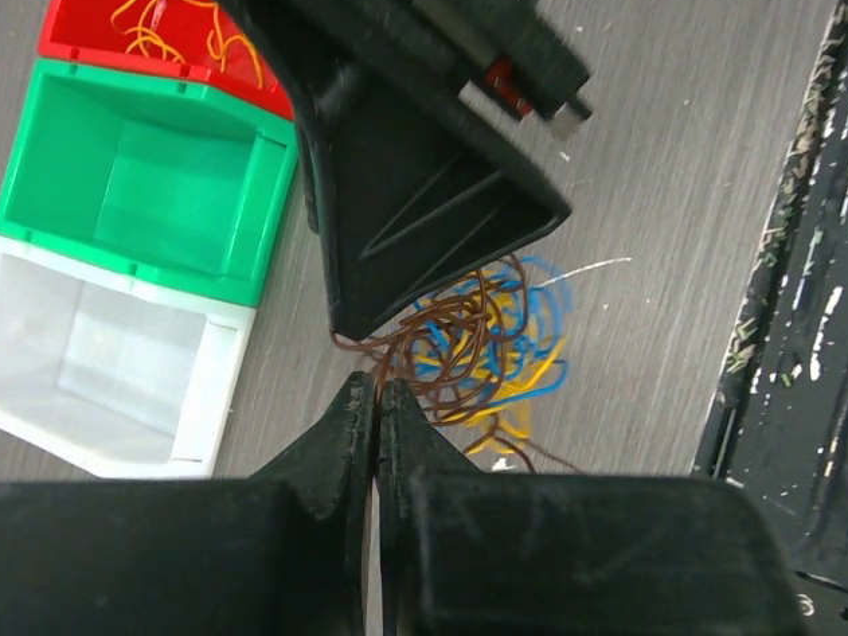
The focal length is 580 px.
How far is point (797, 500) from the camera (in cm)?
30.2
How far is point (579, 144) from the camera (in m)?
0.347
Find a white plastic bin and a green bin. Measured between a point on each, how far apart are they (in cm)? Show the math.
White plastic bin: pixel (100, 363), depth ≈ 44.7 cm
Green bin: pixel (151, 168), depth ≈ 44.1 cm
Gap in the image plane ≈ 15.5 cm
Depth gap = 44.7 - 44.1 = 0.6 cm
Total distance = sqrt(gap in the image plane^2 + depth gap^2) = sqrt(15.5^2 + 0.6^2) = 15.5 cm
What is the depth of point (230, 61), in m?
0.422
